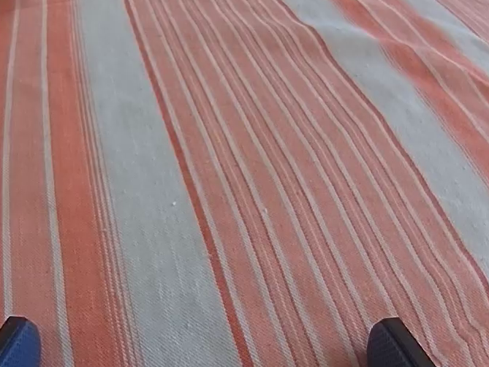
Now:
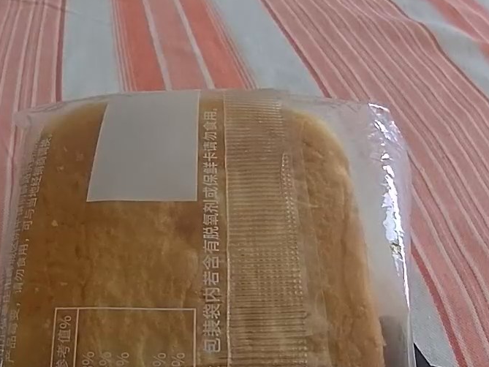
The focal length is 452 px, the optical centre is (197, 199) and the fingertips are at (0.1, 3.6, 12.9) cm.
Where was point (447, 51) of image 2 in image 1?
[337, 56]
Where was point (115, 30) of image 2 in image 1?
out of view
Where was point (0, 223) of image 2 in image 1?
out of view
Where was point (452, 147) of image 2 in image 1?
[313, 179]
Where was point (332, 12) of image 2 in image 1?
[206, 23]
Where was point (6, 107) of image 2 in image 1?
out of view
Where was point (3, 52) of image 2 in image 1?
out of view
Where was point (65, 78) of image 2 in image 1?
out of view
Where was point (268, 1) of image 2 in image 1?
[137, 19]
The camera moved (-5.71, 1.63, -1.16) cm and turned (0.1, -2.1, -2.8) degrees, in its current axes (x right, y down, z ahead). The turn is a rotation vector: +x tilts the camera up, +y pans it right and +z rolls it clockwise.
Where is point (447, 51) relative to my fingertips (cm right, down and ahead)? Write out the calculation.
Same point in image 1: (337, 56)
Lens distortion: too large to triangulate
Depth by eye ~ 20.3 cm
Right of the camera ~ 13.2 cm
Down from the camera ~ -7.8 cm
From the fingertips = (right, down, depth) - fingertips = (13.2, -7.8, 20.3) - (0.1, 3.6, 12.9) = (13.1, -11.4, 7.4) cm
Between the fingers? no
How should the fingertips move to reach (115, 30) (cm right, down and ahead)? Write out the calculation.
Same point in image 1: out of view, so can't triangulate
Depth by eye ~ 21.3 cm
Right of the camera ~ -4.1 cm
Down from the camera ~ -8.5 cm
From the fingertips = (right, down, depth) - fingertips = (-4.1, -8.5, 21.3) - (0.1, 3.6, 12.9) = (-4.2, -12.1, 8.4) cm
Between the fingers? no
